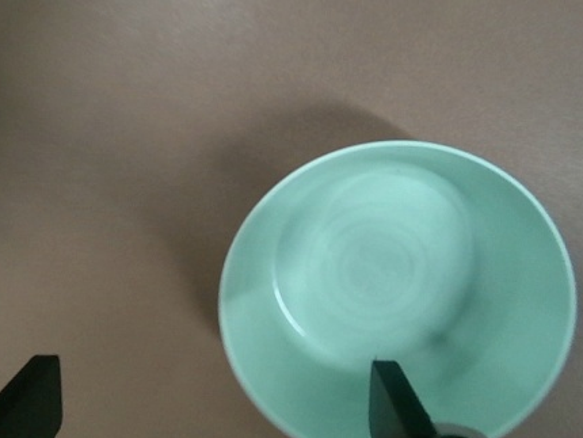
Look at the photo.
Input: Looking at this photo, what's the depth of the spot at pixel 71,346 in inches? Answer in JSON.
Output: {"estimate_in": 9.6}
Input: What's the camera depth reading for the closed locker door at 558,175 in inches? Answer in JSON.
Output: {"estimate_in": null}
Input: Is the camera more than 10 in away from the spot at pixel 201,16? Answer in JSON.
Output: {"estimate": false}
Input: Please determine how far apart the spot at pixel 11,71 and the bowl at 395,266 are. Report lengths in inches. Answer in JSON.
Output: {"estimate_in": 7.3}
